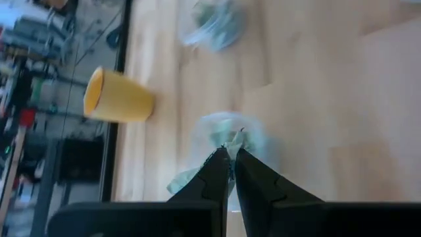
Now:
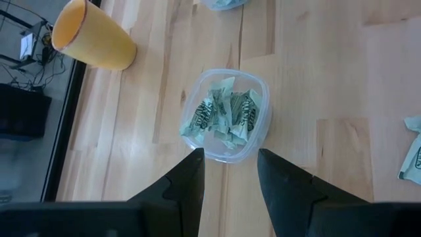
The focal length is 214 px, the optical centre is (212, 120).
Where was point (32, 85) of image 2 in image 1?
[94, 136]
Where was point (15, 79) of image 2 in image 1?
[81, 132]
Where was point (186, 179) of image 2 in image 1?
on the gripper
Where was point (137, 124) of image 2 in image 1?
[161, 170]
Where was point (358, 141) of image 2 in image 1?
[381, 169]
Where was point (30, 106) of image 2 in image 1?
[94, 154]
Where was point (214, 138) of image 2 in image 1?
hidden
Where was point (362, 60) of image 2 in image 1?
[367, 74]
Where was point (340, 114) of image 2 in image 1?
[353, 139]
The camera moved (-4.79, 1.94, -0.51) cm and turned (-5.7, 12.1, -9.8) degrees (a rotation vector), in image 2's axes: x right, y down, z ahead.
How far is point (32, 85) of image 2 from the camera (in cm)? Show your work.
Match in image 1: (94, 136)
Lens distortion: small
Without the rotation = (94, 136) rotated by (5.7, -12.1, 9.8) degrees = (27, 88)
Shift in x = 27 − 32 = -5 px, too small to triangulate
Depth ≈ 251.9 cm
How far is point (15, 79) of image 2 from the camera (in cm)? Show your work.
Match in image 1: (81, 132)
Lens distortion: small
Without the rotation = (81, 132) rotated by (5.7, -12.1, 9.8) degrees = (9, 80)
Shift in x = 9 − 15 = -6 px, too small to triangulate
Depth ≈ 267.7 cm
